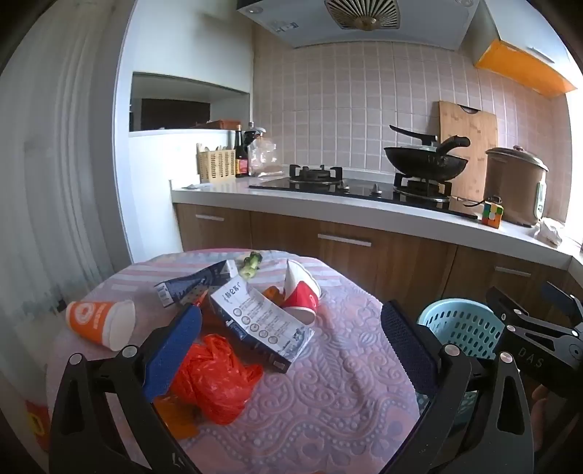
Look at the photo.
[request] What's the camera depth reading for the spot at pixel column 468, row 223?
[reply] 416 mm
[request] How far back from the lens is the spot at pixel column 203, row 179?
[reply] 913 mm
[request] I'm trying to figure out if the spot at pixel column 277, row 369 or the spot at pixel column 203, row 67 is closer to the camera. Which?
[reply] the spot at pixel column 277, row 369
